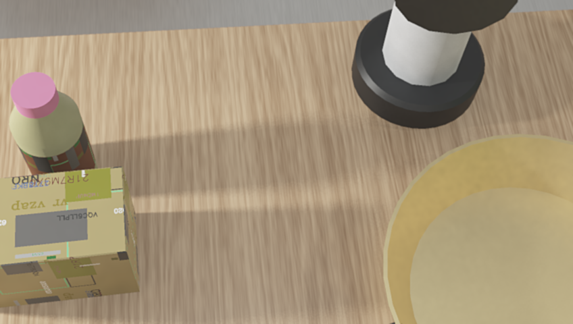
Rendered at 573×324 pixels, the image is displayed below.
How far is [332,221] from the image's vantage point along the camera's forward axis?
2.128 ft

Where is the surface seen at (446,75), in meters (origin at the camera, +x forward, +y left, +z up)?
(0.670, -0.133, 0.072)

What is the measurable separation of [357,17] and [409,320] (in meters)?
1.42

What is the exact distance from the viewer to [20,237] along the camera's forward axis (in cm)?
54.5

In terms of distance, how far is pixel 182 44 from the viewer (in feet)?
2.38

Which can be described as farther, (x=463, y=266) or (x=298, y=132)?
(x=298, y=132)

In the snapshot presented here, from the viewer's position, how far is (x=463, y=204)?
2.156ft

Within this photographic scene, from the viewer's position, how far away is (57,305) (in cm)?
60.4

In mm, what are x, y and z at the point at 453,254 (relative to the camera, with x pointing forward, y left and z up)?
(635, -131, -73)

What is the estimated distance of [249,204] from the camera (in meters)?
0.65

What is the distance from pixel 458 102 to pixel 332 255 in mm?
167

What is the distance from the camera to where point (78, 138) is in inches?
23.22

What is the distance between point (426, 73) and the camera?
661 millimetres

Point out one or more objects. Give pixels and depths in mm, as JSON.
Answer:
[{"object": "bottle", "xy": [48, 127], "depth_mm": 564}]

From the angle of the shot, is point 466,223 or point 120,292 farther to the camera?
point 466,223

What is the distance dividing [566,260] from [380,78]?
0.21 m

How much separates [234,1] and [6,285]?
145.3 centimetres
